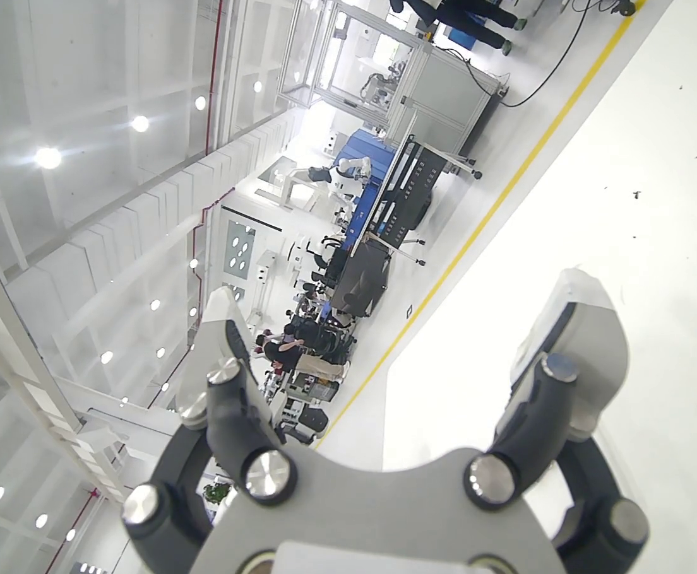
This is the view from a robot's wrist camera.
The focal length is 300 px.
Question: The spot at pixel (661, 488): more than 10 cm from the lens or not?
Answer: yes

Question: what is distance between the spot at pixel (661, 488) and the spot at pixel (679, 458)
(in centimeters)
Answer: 2.8 cm

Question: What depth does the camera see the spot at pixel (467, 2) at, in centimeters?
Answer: 268.7 cm

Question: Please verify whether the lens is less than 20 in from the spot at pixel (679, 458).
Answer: yes

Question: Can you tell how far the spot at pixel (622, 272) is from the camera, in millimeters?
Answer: 306 mm

